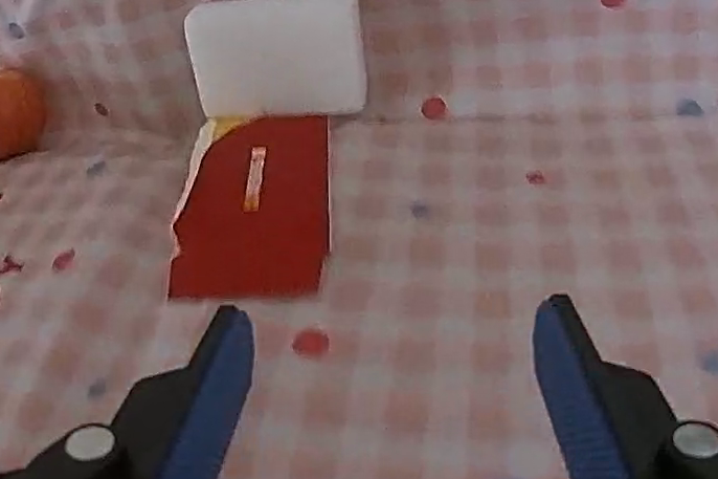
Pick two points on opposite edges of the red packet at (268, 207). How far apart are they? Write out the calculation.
True span ≈ 7.7 cm
Edge pixels: (179, 209), (329, 206)
Span in pixels = √((329 - 179)² + (209 - 206)²) = 150 px
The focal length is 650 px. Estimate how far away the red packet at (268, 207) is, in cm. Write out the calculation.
Distance = focal length · true span / span in pixels = 650 · 7.7 / 150 = 33.4 cm
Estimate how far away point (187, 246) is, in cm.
29.6
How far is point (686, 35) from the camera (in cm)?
34.9
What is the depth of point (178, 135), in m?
0.430
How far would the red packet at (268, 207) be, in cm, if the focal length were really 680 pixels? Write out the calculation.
Distance = focal length · true span / span in pixels = 680 · 7.7 / 150 = 34.9 cm
